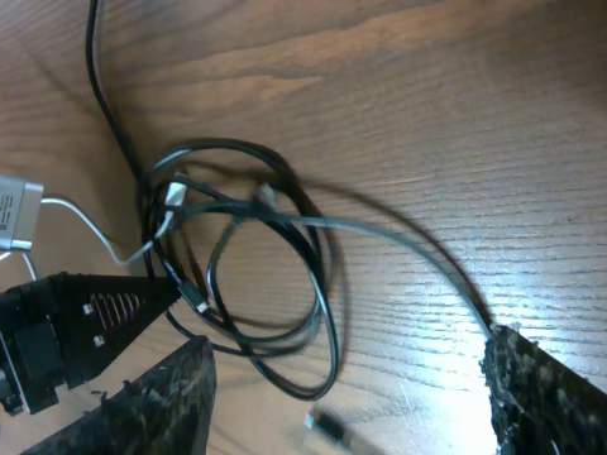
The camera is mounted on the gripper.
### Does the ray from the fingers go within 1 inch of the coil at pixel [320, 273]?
no

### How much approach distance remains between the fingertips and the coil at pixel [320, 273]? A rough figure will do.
The coil at pixel [320, 273] is 13 centimeters ahead.

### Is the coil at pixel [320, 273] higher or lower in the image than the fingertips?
In the image, the coil at pixel [320, 273] appears higher than the fingertips.

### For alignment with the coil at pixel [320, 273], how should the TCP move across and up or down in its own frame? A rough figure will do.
Shift 1 centimeter left and 5 centimeters down.

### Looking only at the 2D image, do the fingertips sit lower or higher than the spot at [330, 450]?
In the 2D image, the fingertips appear higher than the spot at [330, 450].

